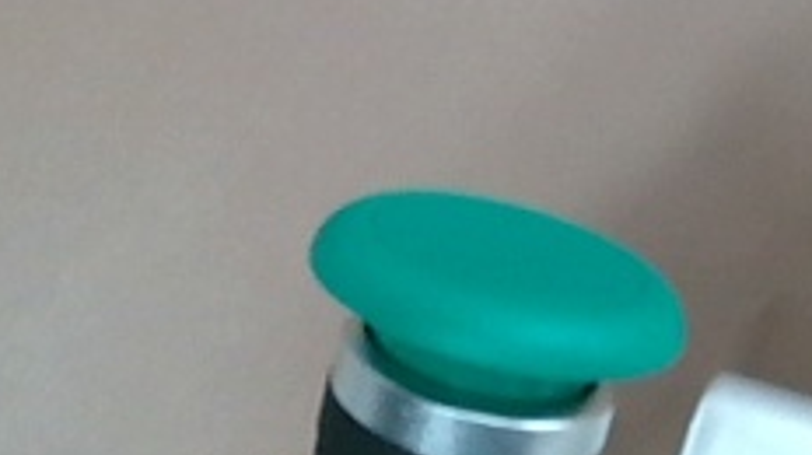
Estimate how far from the lens the green cap at (498,309) is. I need it in millimeters.
Answer:
about 132 mm
Ignore everything else; how wide is the green cap at (498,309)? I need it in millimeters.
Answer:
about 38 mm
